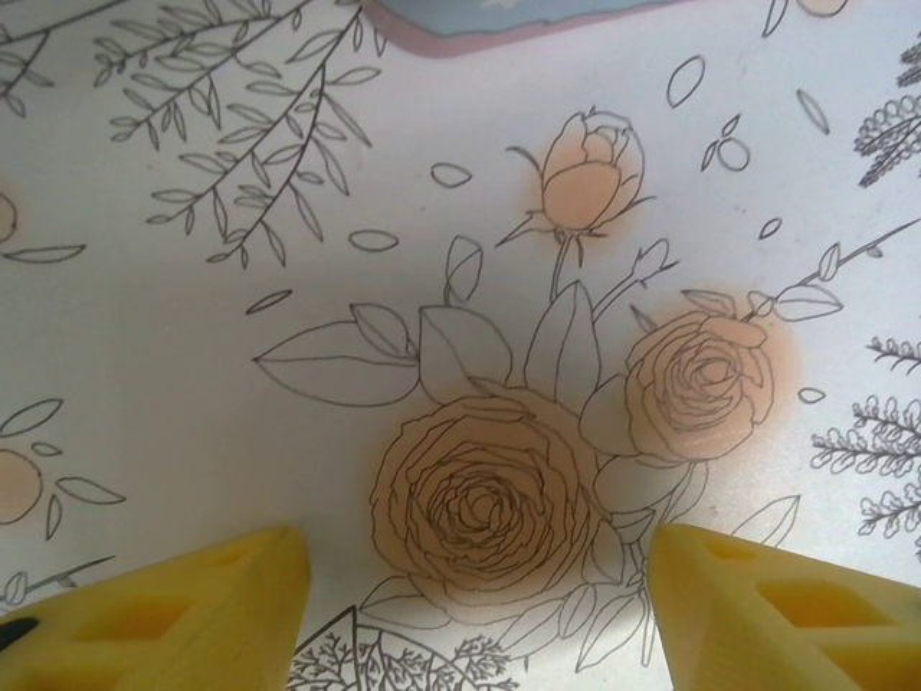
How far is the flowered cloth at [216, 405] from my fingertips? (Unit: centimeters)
4.9 centimeters

